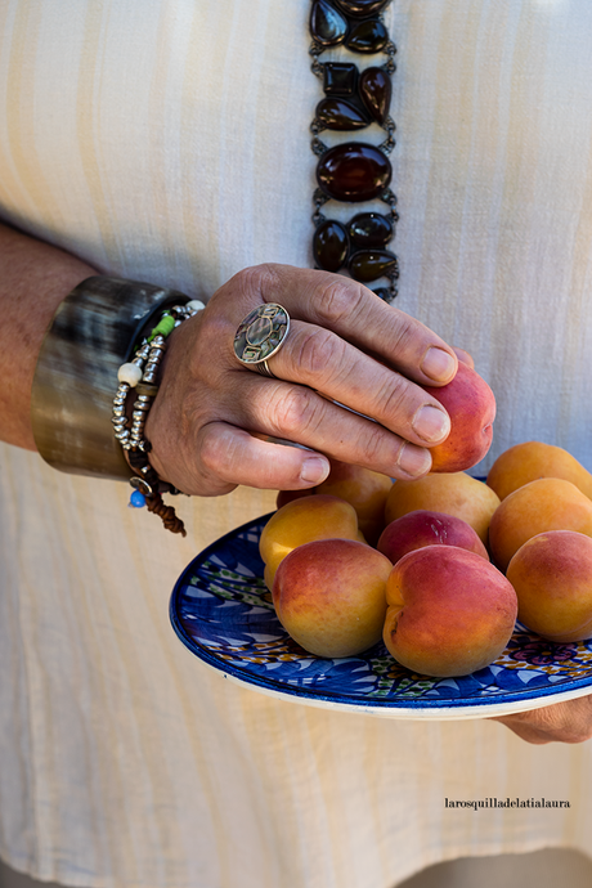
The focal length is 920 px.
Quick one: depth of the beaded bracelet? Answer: Depth: 14.5 inches.
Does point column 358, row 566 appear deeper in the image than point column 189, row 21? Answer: No
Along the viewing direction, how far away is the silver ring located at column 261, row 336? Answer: Roughly 12.5 inches.
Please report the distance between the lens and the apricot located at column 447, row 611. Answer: Around 11.8 inches.
